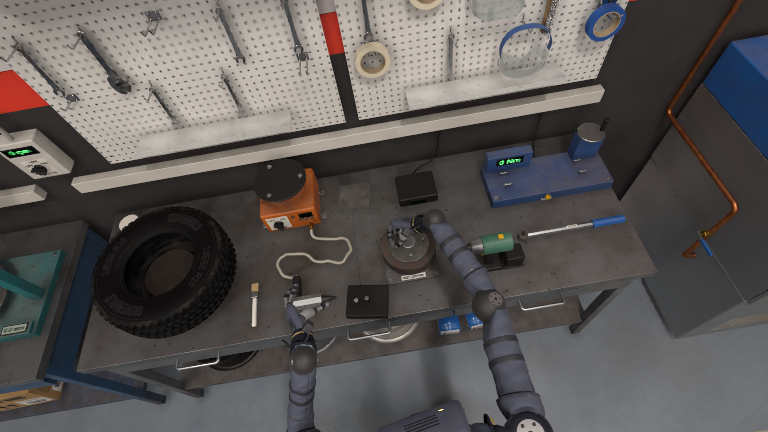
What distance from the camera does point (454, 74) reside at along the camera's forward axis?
142.3 cm

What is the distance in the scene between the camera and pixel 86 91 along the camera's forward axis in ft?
4.188

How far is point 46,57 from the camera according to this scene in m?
1.168

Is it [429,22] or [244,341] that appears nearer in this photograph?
[429,22]

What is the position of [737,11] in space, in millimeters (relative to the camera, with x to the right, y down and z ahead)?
(1208, -699, 1402)

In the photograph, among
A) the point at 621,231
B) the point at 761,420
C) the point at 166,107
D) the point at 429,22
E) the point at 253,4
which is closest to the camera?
the point at 253,4

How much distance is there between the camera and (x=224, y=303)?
1549 mm

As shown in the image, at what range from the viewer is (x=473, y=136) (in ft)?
5.729

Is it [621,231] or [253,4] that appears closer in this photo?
[253,4]

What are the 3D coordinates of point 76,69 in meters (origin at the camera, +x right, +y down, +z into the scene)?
(-0.908, -0.433, 1.211)

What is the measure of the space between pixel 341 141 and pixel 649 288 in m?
1.845

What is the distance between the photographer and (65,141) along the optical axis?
146.2 cm

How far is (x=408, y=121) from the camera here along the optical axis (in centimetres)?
159.2

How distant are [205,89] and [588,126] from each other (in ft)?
4.585

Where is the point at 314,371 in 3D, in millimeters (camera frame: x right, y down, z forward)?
(-190, 424, 1118)

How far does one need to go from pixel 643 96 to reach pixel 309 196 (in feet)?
4.679

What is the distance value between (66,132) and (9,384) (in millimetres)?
934

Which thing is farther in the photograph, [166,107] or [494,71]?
[494,71]

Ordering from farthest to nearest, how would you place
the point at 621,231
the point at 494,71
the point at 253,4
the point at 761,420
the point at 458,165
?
the point at 761,420, the point at 458,165, the point at 621,231, the point at 494,71, the point at 253,4

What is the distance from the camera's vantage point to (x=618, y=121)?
5.898 ft

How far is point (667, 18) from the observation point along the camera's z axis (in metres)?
1.385

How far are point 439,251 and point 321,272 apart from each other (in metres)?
0.460

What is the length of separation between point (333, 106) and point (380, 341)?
1.198 meters
